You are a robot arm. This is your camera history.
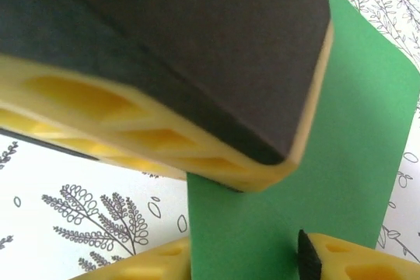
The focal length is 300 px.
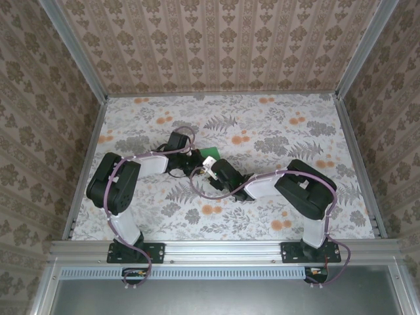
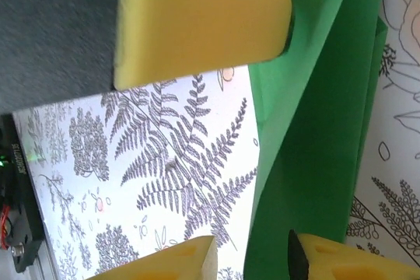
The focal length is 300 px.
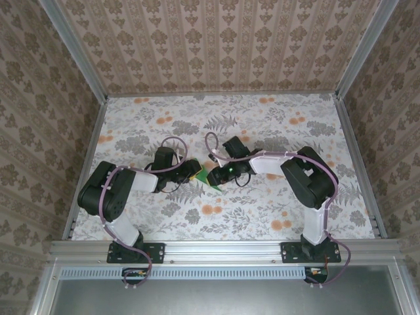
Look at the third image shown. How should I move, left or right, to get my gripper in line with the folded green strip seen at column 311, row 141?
Right
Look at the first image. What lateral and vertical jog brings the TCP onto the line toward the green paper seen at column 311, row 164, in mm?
21 millimetres to the right; 13 millimetres up
